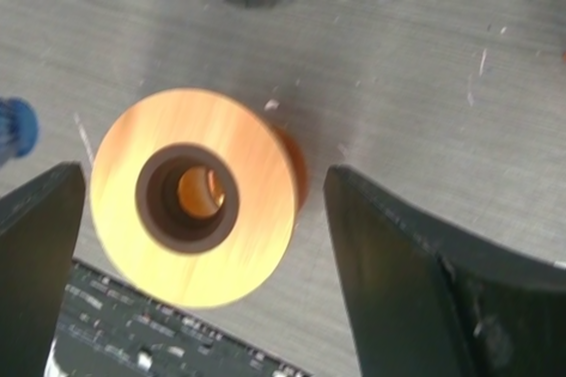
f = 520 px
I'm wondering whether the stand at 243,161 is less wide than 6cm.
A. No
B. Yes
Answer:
A
